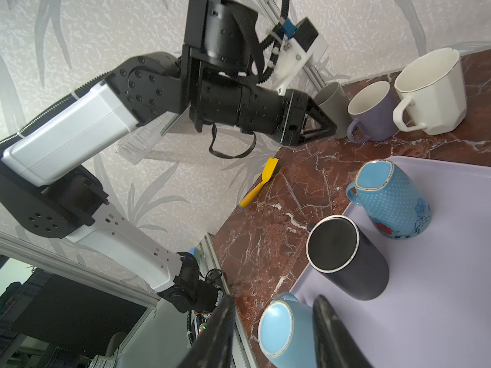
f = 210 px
### With zero at the image's left edge, would a horizontal ruler reading at the white mug at pixel (x=442, y=82) exceed one at the black mug at pixel (x=342, y=254)?
yes

### If you had to point to where the red flower decal at pixel (x=383, y=229) isn't, would you point right or left of centre?
left

### If the robot grabbed the blue flowered mug at pixel (x=393, y=202) when it meant to grab the blue flower mug at pixel (x=285, y=327), did it err to the left or right?
right

### Would the right arm have the shorter reach to the black mug at pixel (x=342, y=254), if arms stood at the photo's left and right edges?
yes

### If this image were a map with north pointing up, which of the blue flower mug at pixel (x=285, y=327) or the blue flowered mug at pixel (x=393, y=202) would lie further north?
the blue flowered mug

### From the camera's angle, does the red flower decal at pixel (x=383, y=229) head right if it's pushed at the blue flower mug at pixel (x=285, y=327)?
no

